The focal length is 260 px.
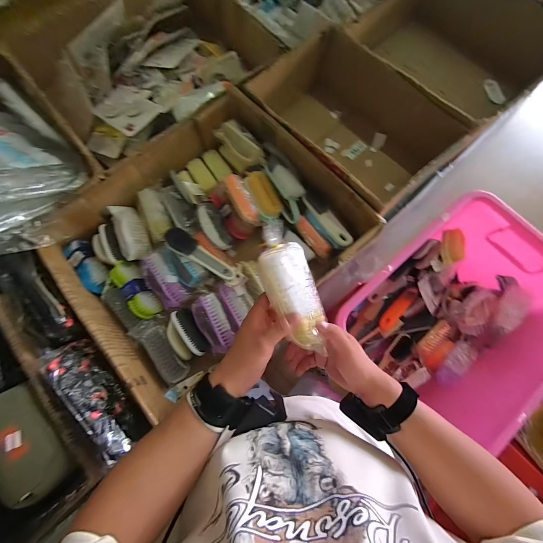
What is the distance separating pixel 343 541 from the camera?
0.202 m

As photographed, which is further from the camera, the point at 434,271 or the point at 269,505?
the point at 434,271

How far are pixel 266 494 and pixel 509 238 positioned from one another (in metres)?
0.813

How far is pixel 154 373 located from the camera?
1.817 ft

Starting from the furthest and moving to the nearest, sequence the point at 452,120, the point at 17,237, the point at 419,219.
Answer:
the point at 419,219 → the point at 452,120 → the point at 17,237

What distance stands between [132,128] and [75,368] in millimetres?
540

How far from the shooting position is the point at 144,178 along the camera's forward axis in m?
0.643

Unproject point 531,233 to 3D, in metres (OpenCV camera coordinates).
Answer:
(0.633, -0.091, 0.632)

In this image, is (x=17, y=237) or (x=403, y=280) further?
(x=403, y=280)

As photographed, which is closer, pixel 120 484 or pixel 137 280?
pixel 120 484

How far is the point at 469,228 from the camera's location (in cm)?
74.7

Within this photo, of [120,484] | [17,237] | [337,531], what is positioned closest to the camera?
[337,531]

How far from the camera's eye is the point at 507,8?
74.6 cm

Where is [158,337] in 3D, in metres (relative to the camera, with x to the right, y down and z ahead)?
(-0.249, 0.145, 0.572)

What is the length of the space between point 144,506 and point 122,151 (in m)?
0.721

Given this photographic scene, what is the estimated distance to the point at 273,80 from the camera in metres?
0.648

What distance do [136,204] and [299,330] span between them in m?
0.577

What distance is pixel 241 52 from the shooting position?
77.6cm

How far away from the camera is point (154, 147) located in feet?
1.985

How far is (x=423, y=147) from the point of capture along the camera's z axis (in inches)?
28.12

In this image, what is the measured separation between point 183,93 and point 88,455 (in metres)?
0.797

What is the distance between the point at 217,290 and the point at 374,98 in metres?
0.662

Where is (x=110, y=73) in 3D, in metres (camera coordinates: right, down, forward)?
(-0.429, -0.530, 0.693)
